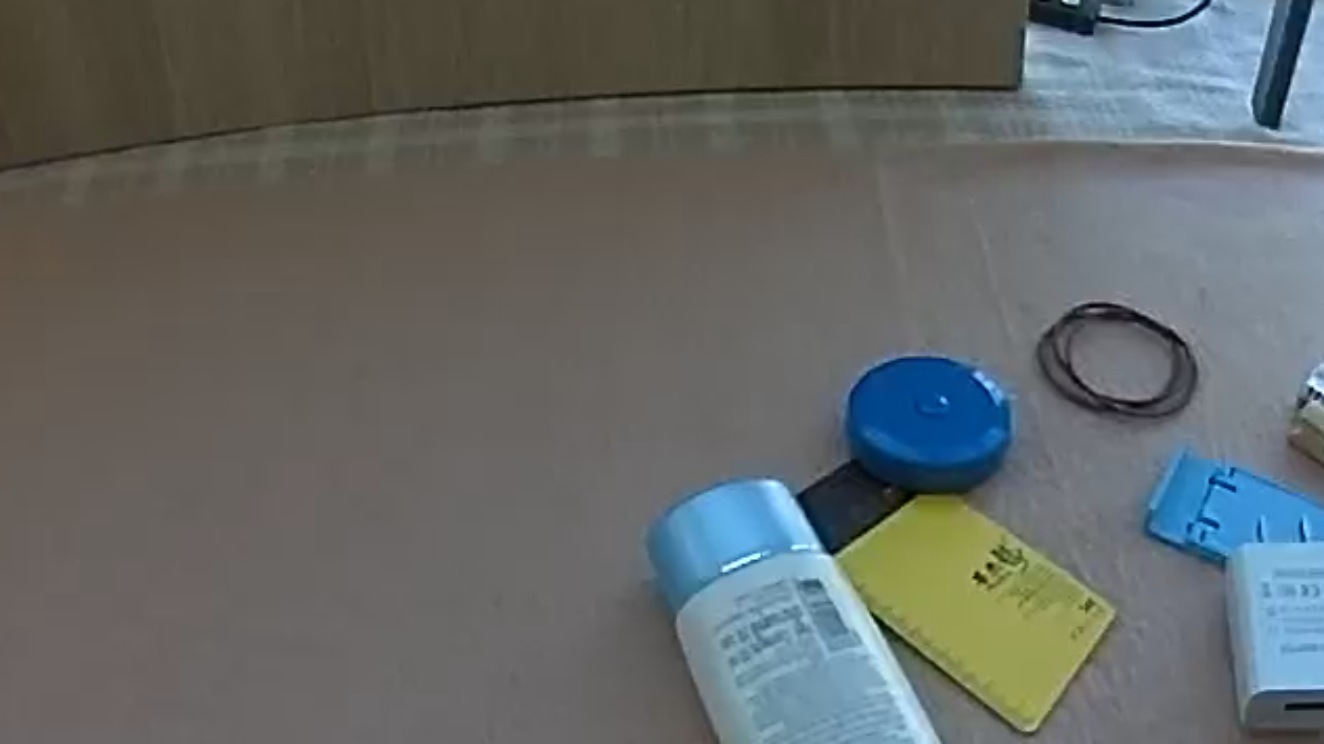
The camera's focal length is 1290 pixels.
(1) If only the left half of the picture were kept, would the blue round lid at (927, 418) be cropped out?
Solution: yes
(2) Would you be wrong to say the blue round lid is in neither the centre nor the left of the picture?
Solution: no
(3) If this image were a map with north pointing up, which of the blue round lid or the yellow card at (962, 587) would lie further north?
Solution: the blue round lid
